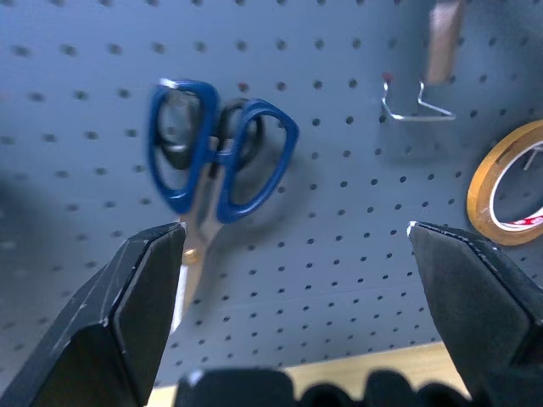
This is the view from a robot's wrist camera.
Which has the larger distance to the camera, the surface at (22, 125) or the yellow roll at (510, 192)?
the yellow roll at (510, 192)
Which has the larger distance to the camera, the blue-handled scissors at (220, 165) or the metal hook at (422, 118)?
the metal hook
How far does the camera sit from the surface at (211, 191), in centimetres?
around 21 cm
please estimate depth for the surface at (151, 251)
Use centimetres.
around 8 cm
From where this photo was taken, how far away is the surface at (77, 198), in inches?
around 9 in
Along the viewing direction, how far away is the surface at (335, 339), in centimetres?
around 34 cm
